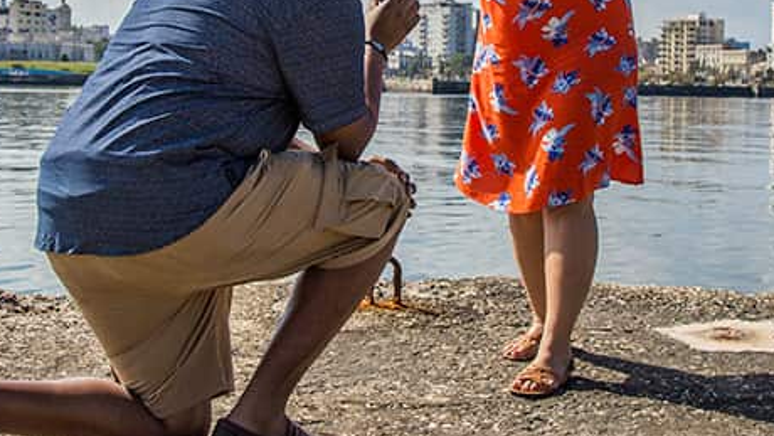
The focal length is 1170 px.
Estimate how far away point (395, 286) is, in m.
4.96
